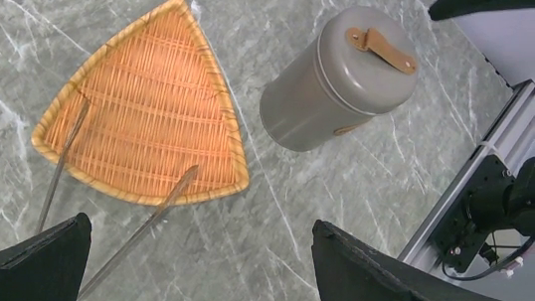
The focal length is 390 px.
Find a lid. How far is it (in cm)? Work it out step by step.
Position in the image: (363, 79)
Edge pixels: (338, 15), (398, 105)
Size in pixels = √((398 − 338)² + (105 − 15)²) = 108 px
Physical size ≈ 10.2 cm
Distance from the camera = focal length × physical size ÷ size in pixels = 390 × 10.2 ÷ 108 = 36.8 cm
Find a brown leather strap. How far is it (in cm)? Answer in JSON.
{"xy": [370, 40], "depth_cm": 35.0}
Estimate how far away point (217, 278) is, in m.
0.45
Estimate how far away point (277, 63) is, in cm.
53.1
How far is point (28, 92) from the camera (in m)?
0.43
